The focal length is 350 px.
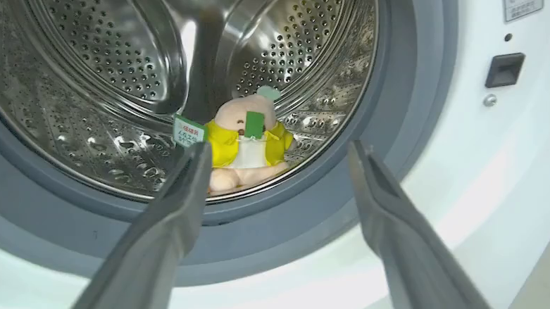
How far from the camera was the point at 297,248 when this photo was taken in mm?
290

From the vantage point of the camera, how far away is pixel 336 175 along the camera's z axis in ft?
0.972

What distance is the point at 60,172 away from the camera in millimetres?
311

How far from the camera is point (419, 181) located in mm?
268

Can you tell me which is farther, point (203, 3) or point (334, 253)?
point (203, 3)

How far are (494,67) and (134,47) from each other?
0.528 meters

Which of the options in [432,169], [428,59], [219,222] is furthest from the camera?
[219,222]

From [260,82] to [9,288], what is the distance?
0.443 metres

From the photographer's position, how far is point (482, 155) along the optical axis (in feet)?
0.841

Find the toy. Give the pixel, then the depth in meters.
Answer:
[247,143], 0.399 meters

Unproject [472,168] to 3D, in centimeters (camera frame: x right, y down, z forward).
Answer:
(15.3, 1.1, 26.4)

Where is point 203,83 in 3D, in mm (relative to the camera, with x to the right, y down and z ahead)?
(-125, -123, 594)

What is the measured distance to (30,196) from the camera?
26.7 cm

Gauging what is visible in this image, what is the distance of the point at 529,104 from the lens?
0.745 ft

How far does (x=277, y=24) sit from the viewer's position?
1.821ft

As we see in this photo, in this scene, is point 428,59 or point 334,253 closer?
point 428,59

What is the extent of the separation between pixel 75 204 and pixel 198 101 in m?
0.336

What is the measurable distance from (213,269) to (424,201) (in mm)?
184
